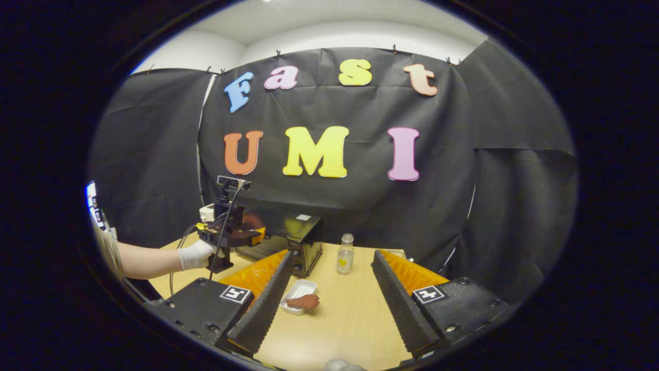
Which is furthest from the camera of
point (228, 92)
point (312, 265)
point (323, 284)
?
point (228, 92)

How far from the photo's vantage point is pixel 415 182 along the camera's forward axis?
0.756 m

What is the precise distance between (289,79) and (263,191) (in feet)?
2.678

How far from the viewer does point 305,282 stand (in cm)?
46.9

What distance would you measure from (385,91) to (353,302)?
107.8 centimetres

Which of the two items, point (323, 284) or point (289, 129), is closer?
point (323, 284)

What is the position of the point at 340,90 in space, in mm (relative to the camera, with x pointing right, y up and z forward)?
(54, 624, 751)

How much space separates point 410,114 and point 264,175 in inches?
35.48

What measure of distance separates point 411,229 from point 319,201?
53.6 cm

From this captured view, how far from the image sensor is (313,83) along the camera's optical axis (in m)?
0.767

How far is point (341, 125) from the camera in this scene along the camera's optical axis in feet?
2.596

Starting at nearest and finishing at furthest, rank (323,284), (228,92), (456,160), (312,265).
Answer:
(323,284), (312,265), (456,160), (228,92)

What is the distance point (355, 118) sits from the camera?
30.39 inches

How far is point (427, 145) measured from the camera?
2.323 ft

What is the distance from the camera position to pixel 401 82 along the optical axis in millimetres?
669

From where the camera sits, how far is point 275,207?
924 millimetres

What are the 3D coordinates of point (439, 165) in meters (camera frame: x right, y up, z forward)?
(0.569, 0.148, 0.712)

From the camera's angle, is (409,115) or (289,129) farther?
(289,129)

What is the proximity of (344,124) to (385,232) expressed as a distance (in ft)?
2.244

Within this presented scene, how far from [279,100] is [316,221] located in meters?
0.806

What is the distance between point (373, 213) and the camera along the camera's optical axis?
0.826 m

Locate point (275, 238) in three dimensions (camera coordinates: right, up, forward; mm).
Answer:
(-184, -182, 505)
